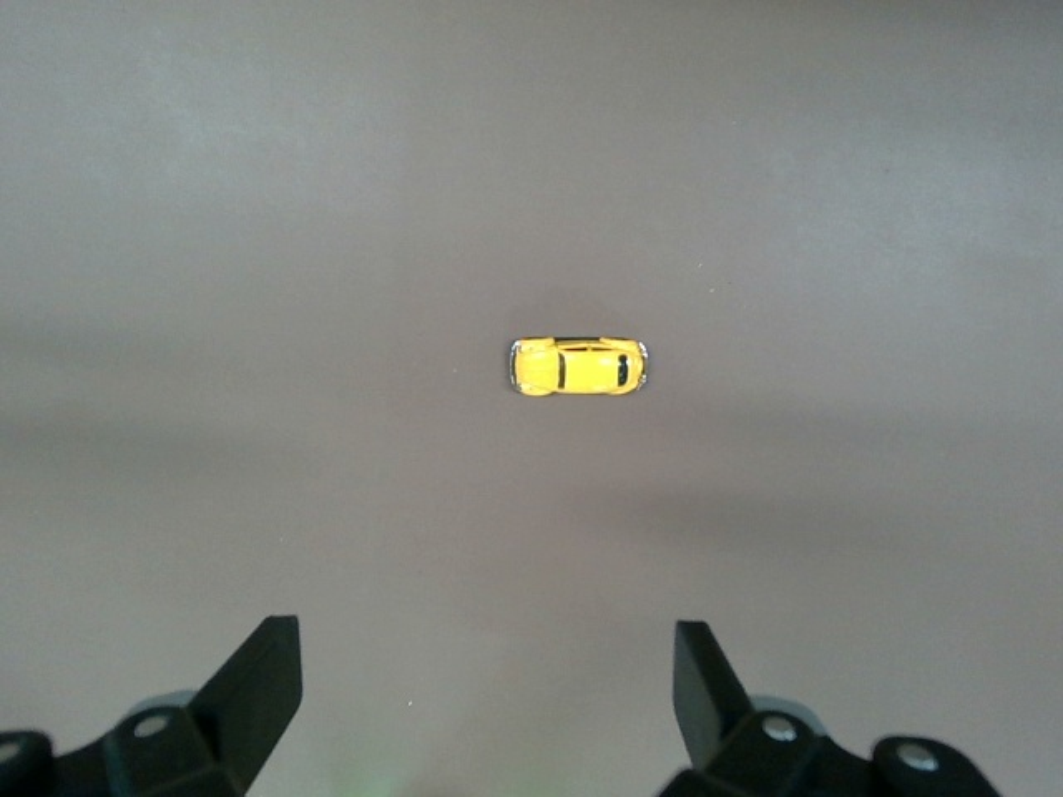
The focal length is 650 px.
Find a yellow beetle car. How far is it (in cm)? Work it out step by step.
Pixel: (600, 366)
Edge pixels: (510, 366), (646, 366)
Apparent size = 646 - 510 = 136 px
True size ≈ 11.2 cm
Distance from the camera = focal length × true size / apparent size = 650 × 11.2 / 136 = 53.5 cm
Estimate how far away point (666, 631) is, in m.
0.609
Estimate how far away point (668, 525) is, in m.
0.584
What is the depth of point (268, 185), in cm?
51.1
